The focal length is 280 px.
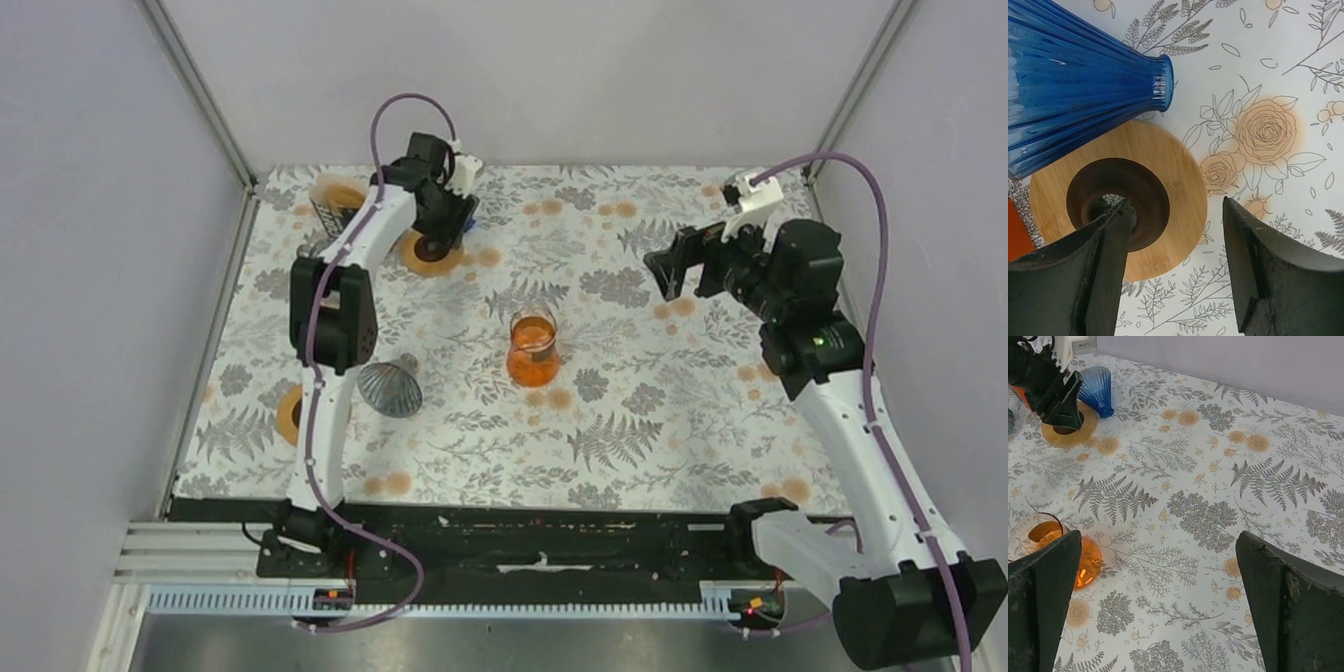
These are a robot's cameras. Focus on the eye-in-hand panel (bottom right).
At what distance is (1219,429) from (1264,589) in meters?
0.466

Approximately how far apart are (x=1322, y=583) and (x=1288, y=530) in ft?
1.275

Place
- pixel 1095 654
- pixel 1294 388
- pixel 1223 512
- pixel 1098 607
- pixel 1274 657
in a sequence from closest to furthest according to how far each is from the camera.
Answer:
pixel 1274 657 → pixel 1095 654 → pixel 1098 607 → pixel 1223 512 → pixel 1294 388

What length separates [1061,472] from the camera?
52.7cm

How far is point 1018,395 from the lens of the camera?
58.5cm

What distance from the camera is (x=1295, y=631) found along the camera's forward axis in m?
0.089

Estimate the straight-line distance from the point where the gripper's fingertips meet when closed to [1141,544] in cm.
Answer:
30.9

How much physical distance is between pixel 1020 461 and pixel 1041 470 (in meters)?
0.058

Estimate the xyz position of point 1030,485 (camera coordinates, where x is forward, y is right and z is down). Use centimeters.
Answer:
(52.0, -28.4, -3.6)

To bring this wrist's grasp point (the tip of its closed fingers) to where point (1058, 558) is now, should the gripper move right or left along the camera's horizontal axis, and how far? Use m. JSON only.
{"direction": "left", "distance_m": 0.040}

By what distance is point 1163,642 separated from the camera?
1.262ft

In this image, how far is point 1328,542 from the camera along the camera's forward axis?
0.429 metres

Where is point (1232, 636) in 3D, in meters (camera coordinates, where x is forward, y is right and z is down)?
(0.382, 0.078, 0.184)

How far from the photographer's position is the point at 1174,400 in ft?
1.917

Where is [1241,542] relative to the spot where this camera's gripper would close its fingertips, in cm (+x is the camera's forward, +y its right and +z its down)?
(-0.6, 4.4, 0.1)

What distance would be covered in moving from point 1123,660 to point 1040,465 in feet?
1.287

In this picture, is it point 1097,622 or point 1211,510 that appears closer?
point 1097,622

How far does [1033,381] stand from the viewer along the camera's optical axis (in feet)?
1.316

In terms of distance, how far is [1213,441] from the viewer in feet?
1.737

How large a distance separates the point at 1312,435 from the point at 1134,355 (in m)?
0.436

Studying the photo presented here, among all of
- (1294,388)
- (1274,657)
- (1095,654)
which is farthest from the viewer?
(1294,388)

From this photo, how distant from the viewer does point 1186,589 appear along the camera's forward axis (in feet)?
1.358

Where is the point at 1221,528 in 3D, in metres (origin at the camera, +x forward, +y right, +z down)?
(0.452, 0.074, 0.039)

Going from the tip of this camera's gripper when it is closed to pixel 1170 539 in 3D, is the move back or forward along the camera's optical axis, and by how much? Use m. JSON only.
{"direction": "forward", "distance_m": 0.301}

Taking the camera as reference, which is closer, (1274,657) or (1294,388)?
(1274,657)

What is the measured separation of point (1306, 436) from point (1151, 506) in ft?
1.034

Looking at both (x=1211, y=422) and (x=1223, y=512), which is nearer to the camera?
(x=1223, y=512)
